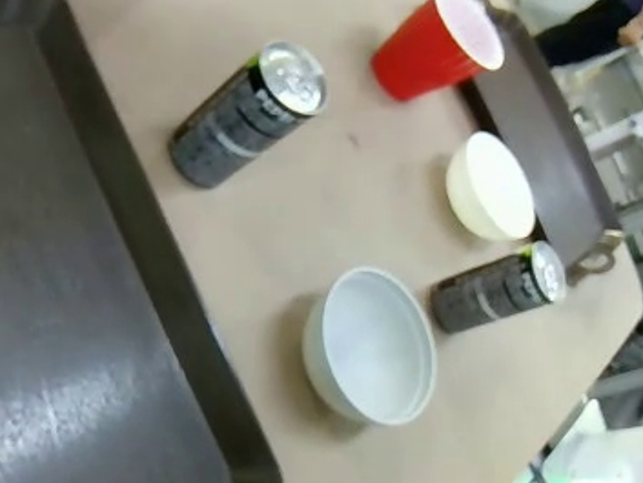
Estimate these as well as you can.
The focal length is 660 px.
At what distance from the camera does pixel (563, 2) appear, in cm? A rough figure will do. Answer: 357 centimeters.
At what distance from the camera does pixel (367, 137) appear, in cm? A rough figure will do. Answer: 61 centimeters.
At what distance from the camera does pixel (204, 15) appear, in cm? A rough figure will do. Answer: 53 centimeters.
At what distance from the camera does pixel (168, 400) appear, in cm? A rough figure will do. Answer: 38 centimeters.
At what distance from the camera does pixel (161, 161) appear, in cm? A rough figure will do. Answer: 44 centimeters.
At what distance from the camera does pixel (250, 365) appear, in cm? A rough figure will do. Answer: 43 centimeters.
